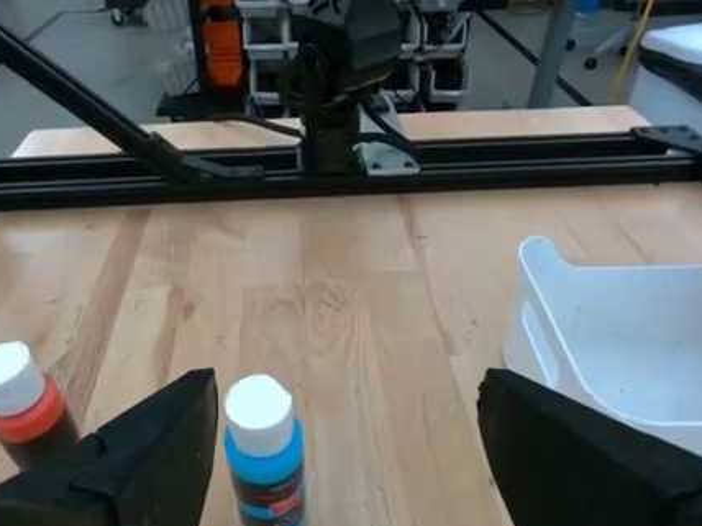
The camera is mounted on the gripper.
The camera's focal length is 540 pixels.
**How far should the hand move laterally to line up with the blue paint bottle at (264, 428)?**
Left 0.023 meters.

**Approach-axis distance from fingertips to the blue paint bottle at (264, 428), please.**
About 0.078 meters.

